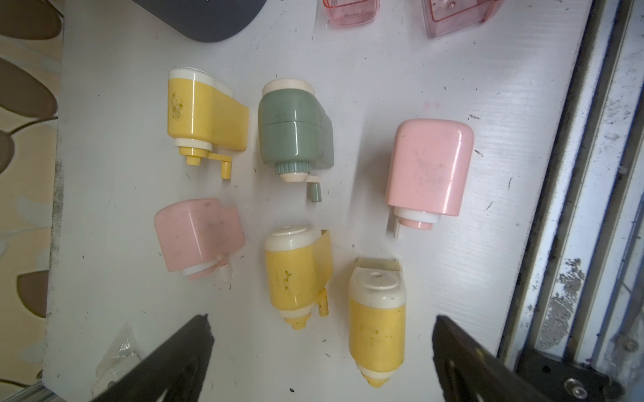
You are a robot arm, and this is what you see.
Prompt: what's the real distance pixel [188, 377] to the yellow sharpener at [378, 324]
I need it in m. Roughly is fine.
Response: 0.13

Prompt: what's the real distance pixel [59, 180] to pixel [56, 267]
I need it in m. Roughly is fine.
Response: 0.15

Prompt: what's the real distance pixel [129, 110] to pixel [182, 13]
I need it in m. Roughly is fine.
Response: 0.18

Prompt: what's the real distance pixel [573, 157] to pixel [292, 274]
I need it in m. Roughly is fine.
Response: 0.27

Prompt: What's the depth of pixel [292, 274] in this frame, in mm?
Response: 188

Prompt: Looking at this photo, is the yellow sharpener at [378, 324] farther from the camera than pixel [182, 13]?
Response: No

